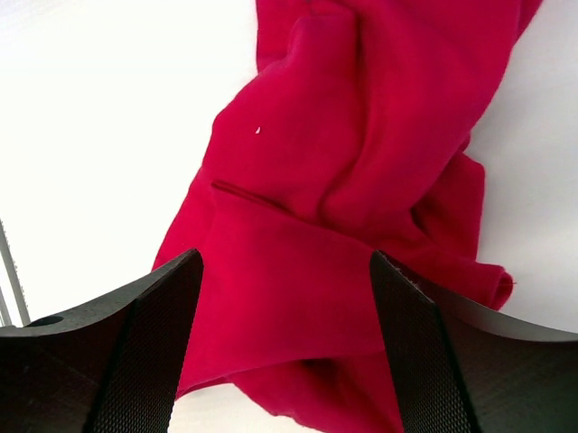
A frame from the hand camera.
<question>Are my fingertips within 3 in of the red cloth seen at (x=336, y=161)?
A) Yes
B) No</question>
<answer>A</answer>
